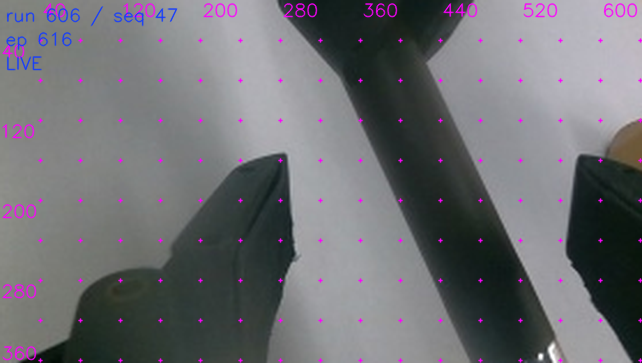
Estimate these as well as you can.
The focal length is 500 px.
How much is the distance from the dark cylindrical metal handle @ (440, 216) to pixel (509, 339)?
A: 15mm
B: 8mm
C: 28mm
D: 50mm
C

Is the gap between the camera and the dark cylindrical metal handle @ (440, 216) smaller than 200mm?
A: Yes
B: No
A

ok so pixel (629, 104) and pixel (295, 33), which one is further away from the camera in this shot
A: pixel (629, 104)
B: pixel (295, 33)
A

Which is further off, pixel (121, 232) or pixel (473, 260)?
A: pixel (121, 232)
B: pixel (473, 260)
A

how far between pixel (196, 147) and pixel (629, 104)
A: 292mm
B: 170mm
A

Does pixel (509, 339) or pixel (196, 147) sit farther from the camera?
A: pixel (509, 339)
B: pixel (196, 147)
B

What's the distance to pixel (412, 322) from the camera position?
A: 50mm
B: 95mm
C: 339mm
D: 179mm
D

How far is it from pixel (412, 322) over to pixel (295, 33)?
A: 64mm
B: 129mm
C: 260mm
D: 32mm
B

